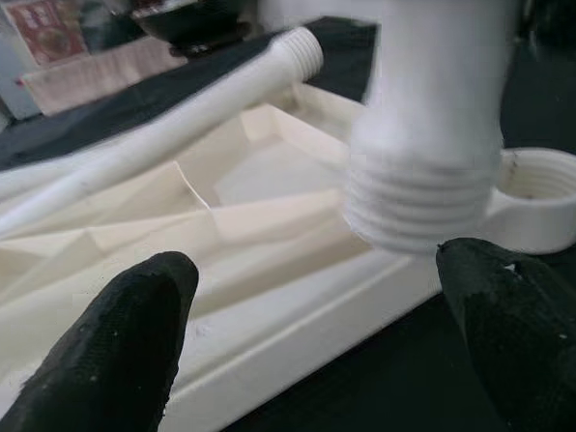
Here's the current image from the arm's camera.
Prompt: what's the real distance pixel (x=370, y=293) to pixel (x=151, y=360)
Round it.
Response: In the real scene, pixel (x=370, y=293) and pixel (x=151, y=360) are separated by 12 cm, point to point.

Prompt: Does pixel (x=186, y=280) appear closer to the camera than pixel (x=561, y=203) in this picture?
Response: Yes

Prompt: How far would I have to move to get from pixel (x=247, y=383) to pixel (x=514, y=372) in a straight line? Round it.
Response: Going straight from pixel (x=247, y=383) to pixel (x=514, y=372) covers 12 cm.

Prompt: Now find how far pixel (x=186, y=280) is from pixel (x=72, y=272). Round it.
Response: Between pixel (x=72, y=272) and pixel (x=186, y=280), the distance is 21 cm.

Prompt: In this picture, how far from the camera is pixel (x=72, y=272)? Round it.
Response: The camera's distance to pixel (x=72, y=272) comes out to 26 cm.

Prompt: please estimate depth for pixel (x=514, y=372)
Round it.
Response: The scene depth at pixel (x=514, y=372) is 7 cm.

